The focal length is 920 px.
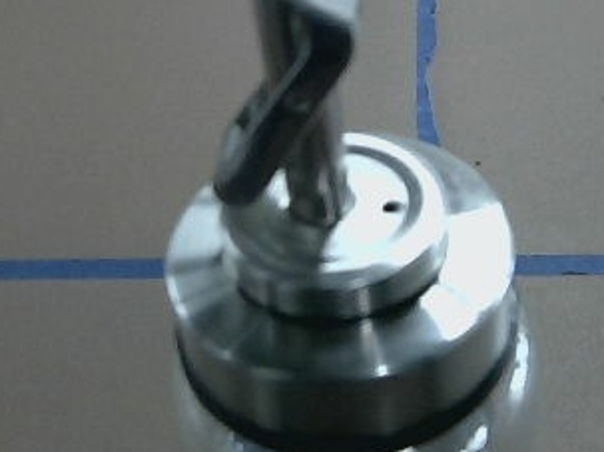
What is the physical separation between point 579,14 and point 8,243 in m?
0.294

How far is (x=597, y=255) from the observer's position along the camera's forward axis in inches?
13.57

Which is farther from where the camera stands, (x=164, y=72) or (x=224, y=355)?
(x=164, y=72)

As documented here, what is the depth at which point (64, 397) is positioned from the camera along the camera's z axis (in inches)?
12.74

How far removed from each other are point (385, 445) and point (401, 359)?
0.015m

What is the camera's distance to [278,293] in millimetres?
123

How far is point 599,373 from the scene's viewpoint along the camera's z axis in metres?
0.309

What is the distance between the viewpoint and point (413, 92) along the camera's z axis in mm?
425

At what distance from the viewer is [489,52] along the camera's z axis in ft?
1.453

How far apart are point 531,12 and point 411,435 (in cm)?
37.7

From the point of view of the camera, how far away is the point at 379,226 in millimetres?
126

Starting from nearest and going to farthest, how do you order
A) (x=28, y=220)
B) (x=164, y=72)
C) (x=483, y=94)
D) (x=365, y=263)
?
(x=365, y=263), (x=28, y=220), (x=483, y=94), (x=164, y=72)

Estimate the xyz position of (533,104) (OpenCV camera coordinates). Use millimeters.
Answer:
(105, -55, 411)

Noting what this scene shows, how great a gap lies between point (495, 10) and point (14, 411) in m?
0.300

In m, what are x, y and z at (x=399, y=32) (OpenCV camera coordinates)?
(0.050, -0.098, 0.462)

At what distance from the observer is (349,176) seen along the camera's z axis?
133 mm

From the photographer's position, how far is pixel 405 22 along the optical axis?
46.7 cm

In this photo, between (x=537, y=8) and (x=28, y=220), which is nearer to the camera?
(x=28, y=220)

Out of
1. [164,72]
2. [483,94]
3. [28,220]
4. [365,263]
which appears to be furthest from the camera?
[164,72]

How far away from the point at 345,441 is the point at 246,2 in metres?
0.397

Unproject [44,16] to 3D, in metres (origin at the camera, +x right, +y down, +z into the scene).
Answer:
(-0.139, -0.114, 0.501)

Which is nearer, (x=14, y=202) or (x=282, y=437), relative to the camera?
(x=282, y=437)

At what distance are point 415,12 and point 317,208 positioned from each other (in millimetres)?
367
